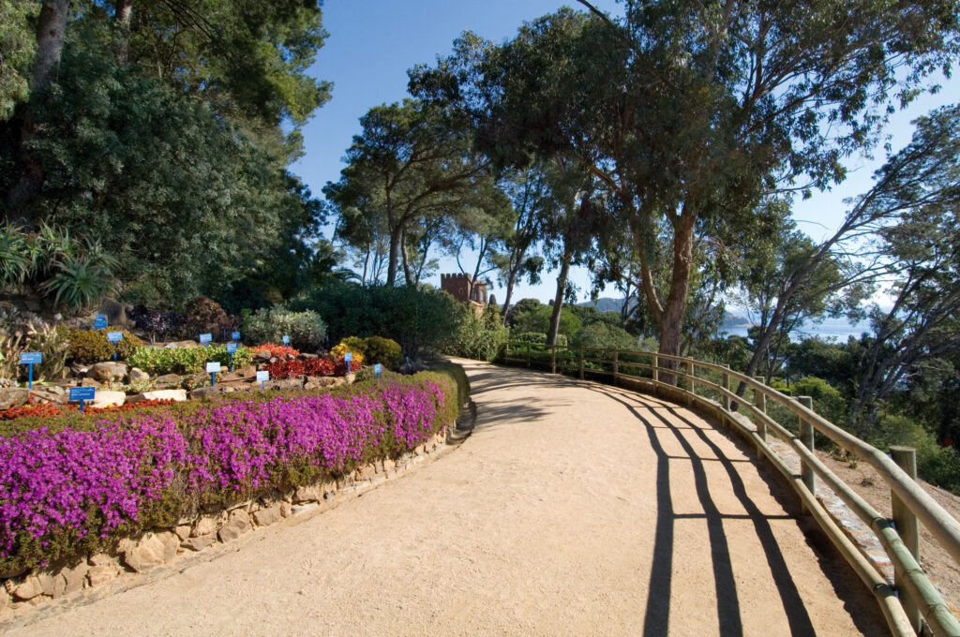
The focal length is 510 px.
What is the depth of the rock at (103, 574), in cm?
344.7
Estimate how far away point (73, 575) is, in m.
3.340
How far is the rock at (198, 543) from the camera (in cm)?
400.8
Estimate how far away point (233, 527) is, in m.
4.270
